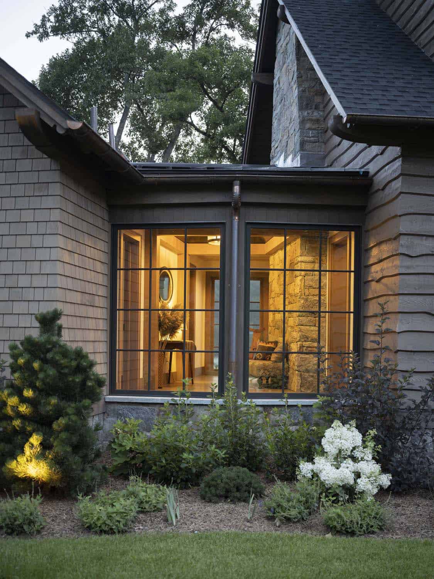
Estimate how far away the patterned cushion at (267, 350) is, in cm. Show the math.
Opposite edges: (253, 358), (277, 341)
Real span ≈ 32.4 cm
Apparent span = √((277 − 253)² + (358 − 341)²) = 29 px
Focal length ≈ 570 px
Depth = focal length × real span / apparent span = 570 × 32.4 / 29 = 636.8 cm
